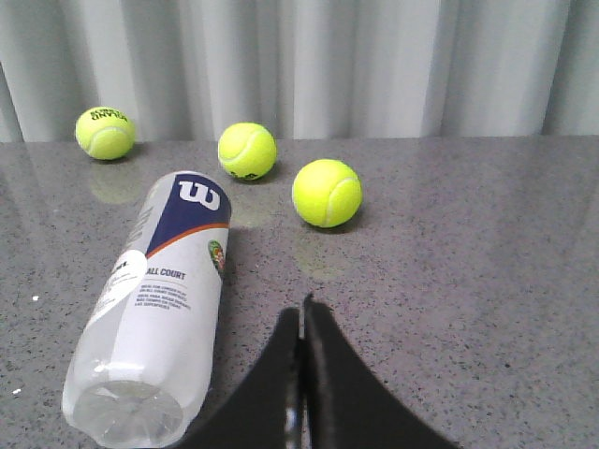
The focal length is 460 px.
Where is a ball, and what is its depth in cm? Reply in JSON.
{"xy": [328, 187], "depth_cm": 42.0}
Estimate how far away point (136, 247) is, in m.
0.304
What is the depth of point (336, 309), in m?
0.353
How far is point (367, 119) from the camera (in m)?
0.674
